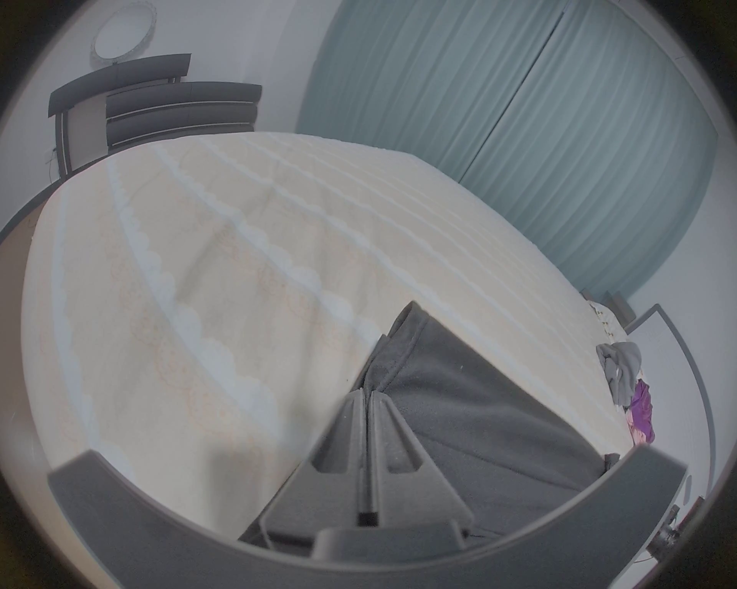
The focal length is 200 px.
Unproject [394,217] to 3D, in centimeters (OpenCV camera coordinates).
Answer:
(3.7, -10.7, 26.2)

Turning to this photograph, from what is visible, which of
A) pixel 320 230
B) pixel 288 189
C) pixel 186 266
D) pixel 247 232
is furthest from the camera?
pixel 288 189

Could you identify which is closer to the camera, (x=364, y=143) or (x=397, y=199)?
(x=397, y=199)

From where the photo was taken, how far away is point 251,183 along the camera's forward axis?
18.7cm

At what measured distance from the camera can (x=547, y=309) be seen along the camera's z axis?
0.326m

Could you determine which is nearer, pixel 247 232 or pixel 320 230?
pixel 247 232

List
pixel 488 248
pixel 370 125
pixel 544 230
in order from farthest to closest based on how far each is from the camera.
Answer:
pixel 370 125, pixel 544 230, pixel 488 248

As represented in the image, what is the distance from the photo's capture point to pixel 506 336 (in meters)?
0.196

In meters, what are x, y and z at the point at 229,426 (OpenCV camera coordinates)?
(-0.061, 0.058, 0.067)

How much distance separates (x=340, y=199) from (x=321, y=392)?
0.221m

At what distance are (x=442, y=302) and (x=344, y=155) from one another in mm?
420

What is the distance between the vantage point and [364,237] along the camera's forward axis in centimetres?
19.8

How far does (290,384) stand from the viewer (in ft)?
0.300

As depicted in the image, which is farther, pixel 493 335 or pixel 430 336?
pixel 493 335

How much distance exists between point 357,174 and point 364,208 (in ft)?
0.475

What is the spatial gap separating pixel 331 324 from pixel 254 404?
6.3 centimetres

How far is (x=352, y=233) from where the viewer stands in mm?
194

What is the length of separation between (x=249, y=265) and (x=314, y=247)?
55mm

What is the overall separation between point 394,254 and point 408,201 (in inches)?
7.49

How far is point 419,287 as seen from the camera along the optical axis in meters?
0.184

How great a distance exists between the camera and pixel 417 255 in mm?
221

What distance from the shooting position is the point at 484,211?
2.324 ft

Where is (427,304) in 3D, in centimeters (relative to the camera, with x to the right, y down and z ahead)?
(5.3, 0.8, 17.3)
